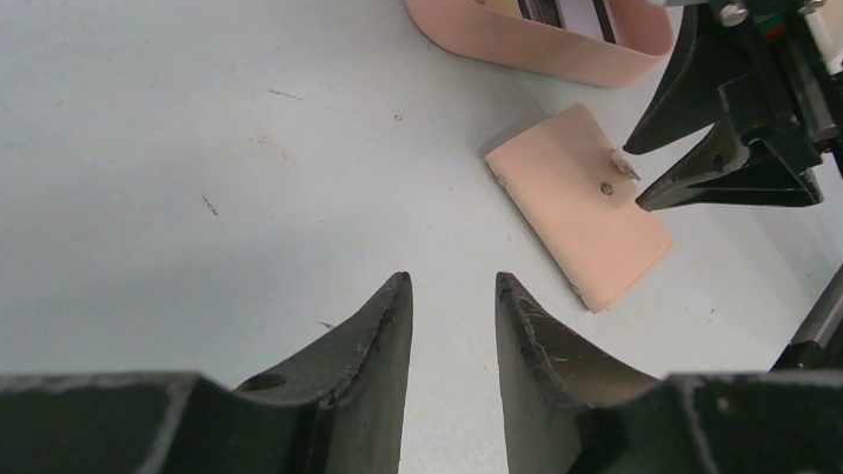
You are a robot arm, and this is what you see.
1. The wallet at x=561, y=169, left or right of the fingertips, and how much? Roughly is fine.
For the wallet at x=561, y=169: 2 inches right.
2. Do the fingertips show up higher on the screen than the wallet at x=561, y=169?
No.
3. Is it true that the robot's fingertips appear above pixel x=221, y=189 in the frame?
No.
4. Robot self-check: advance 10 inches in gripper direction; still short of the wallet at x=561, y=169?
no
